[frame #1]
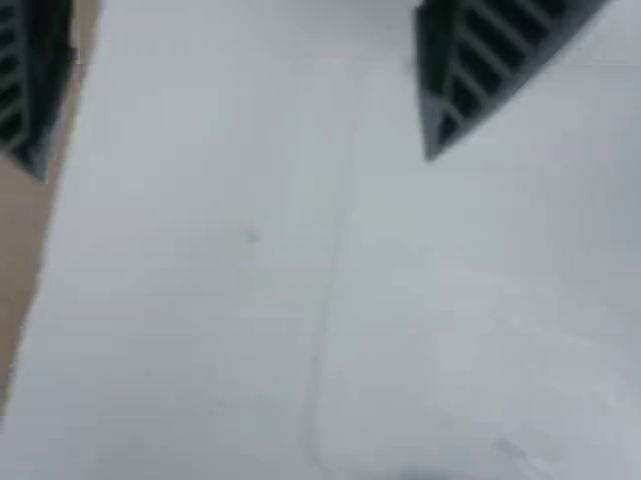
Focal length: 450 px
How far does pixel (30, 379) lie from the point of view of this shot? 26.0 centimetres
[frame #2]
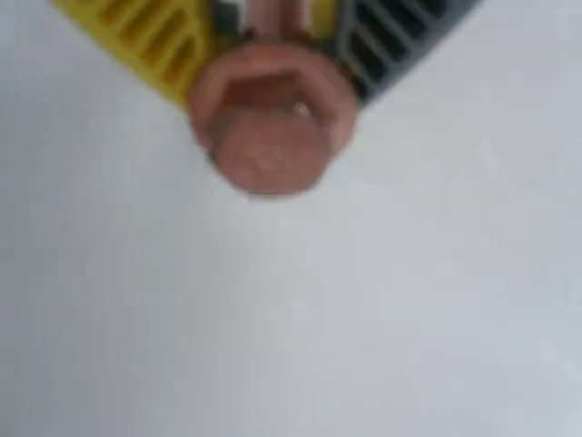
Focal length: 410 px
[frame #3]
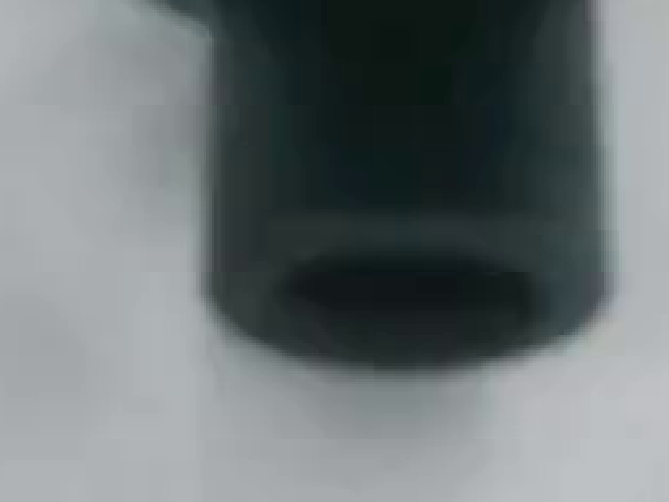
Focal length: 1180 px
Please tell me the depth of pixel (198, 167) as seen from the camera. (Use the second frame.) 15.1 centimetres
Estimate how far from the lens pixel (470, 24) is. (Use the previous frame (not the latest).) 14.0 centimetres
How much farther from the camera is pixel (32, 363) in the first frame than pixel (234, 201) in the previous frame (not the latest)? 10.5 centimetres
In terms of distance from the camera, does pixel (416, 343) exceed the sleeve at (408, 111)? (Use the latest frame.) yes
